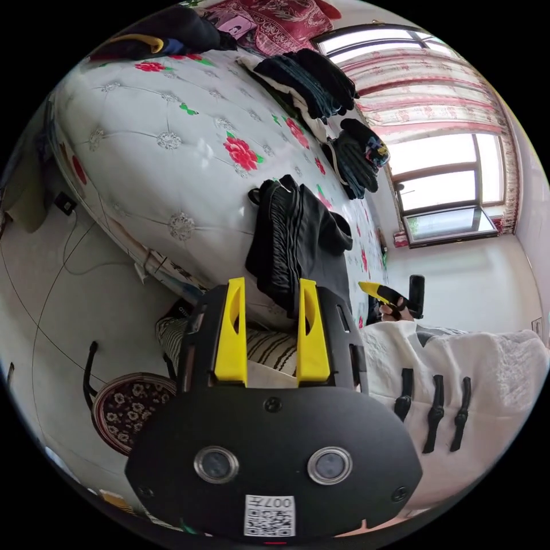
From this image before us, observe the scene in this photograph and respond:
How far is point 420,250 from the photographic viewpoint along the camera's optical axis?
159.8cm

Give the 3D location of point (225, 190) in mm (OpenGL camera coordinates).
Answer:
(-70, 117, -190)

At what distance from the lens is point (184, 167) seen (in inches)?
5.73

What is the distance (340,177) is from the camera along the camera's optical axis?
683 millimetres

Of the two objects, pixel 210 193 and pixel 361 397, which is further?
pixel 210 193

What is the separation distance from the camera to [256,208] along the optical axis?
0.229 m

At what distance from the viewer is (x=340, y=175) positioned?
678 millimetres

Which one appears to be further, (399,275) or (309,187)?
(399,275)

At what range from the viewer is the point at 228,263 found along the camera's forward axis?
7.83 inches

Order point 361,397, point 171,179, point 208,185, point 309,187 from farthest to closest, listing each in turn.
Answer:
point 309,187 > point 208,185 > point 171,179 > point 361,397

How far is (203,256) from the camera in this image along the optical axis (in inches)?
7.22

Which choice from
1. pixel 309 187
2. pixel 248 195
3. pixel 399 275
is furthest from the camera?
pixel 399 275

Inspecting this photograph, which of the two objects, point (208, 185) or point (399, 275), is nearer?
point (208, 185)

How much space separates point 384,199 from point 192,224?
87.05 inches

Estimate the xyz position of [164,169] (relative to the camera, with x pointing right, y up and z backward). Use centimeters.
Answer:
(-12.7, 12.1, -12.8)

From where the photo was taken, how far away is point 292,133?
1.282ft

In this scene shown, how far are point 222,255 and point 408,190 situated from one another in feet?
7.991

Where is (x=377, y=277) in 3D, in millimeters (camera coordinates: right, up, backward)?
(860, 9, -1238)

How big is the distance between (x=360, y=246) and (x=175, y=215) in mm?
864

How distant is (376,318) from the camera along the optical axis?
72.2 cm

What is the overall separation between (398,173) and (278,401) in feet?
7.966

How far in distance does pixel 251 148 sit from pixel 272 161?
0.059 meters

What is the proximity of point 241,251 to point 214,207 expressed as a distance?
66 millimetres
